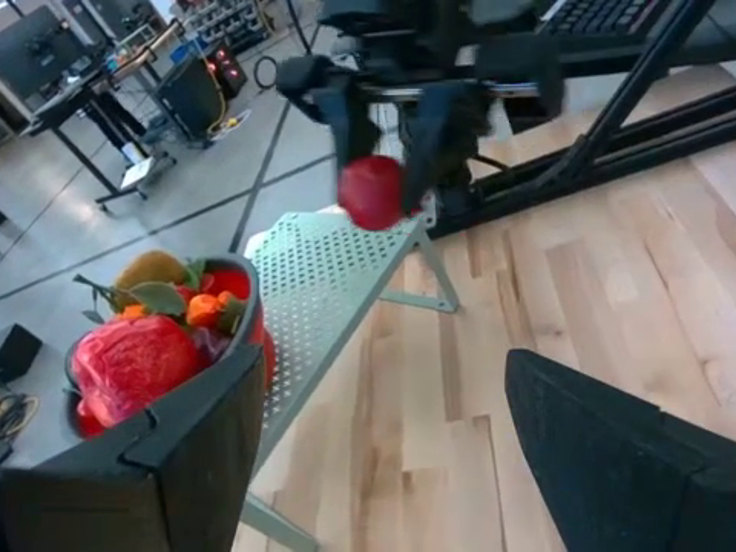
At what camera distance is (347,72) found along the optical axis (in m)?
0.329

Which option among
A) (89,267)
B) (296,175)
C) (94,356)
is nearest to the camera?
(94,356)

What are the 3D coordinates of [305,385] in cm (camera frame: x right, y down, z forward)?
(-5.2, 9.1, 41.0)

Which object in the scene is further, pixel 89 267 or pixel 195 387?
pixel 89 267

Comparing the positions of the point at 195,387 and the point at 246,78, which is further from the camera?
the point at 246,78

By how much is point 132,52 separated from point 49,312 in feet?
7.518

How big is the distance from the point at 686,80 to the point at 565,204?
251 mm

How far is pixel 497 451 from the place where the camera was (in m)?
0.441

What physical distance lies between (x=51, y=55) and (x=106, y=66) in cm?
38.1

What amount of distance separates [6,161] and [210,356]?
6275 mm

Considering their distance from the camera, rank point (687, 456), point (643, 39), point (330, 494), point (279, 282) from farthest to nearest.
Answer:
point (643, 39)
point (279, 282)
point (330, 494)
point (687, 456)

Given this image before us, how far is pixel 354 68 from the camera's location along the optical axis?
1.140 feet

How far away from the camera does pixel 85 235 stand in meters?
4.191

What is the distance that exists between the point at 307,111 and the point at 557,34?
0.516 metres

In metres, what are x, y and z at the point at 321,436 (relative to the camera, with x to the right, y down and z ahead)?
(-0.052, 0.175, 0.539)

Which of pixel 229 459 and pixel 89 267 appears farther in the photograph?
pixel 89 267

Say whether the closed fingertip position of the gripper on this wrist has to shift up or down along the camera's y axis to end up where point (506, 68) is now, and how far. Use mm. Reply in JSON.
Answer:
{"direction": "up", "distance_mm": 129}

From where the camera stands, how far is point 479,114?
294mm

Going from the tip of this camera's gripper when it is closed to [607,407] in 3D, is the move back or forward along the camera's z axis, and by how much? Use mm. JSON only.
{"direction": "back", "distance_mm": 32}

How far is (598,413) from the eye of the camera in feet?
0.251

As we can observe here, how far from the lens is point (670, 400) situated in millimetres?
407

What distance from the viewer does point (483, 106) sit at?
29.3 cm

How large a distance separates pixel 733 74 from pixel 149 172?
438.6 centimetres

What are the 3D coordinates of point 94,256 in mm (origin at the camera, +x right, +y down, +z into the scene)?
(-2136, -149, 3747)

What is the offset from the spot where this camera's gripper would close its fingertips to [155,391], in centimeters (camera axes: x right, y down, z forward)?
(-14.3, 5.5, 20.6)

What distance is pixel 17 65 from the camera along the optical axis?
338.3 cm

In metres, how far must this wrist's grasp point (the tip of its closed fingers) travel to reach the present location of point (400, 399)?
0.432
